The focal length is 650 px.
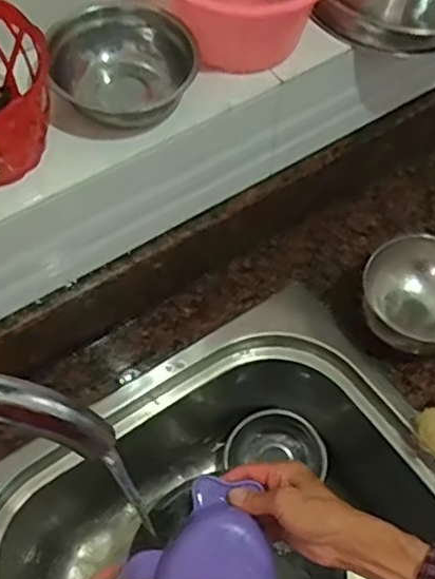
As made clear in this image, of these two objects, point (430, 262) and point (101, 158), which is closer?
point (101, 158)

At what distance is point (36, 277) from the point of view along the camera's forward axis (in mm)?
643

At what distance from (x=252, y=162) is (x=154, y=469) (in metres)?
0.378

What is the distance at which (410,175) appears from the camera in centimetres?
81.0

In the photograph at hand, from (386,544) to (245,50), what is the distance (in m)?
0.416

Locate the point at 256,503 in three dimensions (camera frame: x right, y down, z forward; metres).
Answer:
(0.030, 0.169, 0.491)

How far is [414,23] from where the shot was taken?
0.635 m

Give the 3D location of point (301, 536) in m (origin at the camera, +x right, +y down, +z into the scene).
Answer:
(0.064, 0.188, 0.470)

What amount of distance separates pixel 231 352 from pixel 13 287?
0.748ft

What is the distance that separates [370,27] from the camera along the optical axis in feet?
2.085

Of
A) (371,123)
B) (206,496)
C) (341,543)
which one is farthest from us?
(371,123)

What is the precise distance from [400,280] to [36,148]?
1.220 feet

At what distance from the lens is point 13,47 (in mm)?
554

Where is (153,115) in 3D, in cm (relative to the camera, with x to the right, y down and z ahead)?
(-5.1, -13.7, 56.7)

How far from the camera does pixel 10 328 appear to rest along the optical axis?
0.591 m

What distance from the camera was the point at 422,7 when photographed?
629mm

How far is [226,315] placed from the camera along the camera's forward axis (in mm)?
705

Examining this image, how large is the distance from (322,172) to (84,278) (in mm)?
287

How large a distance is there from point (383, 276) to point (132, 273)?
255 millimetres

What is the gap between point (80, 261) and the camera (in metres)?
0.653

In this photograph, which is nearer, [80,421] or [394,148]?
[80,421]

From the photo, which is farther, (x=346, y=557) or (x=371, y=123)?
(x=371, y=123)

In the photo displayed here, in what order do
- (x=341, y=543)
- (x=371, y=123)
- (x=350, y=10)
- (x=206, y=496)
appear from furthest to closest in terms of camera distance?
(x=371, y=123) > (x=350, y=10) > (x=206, y=496) > (x=341, y=543)
